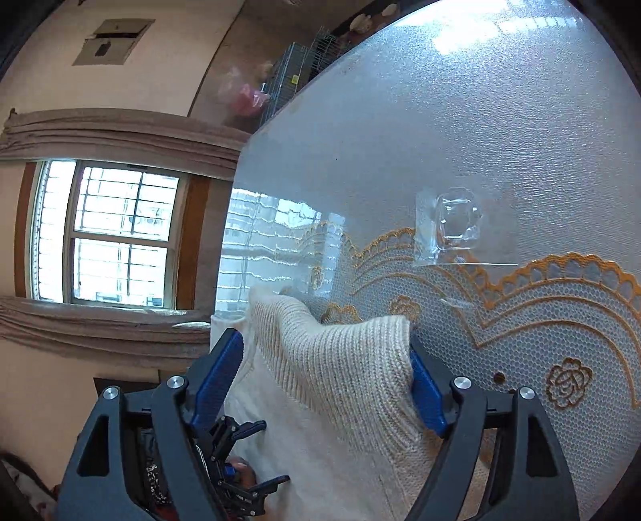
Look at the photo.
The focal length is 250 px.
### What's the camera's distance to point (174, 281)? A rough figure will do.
Roughly 1.7 m

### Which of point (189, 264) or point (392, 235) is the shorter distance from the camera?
Point (392, 235)

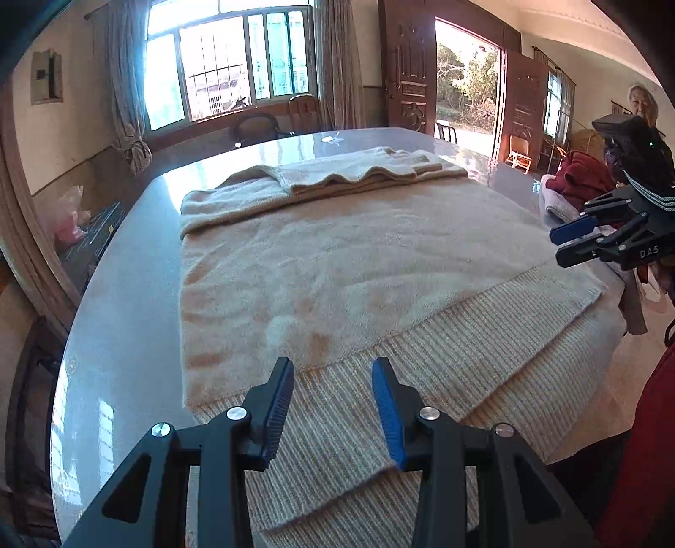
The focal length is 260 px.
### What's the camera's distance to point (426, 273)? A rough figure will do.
Roughly 0.2 m

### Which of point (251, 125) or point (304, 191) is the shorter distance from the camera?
Point (304, 191)

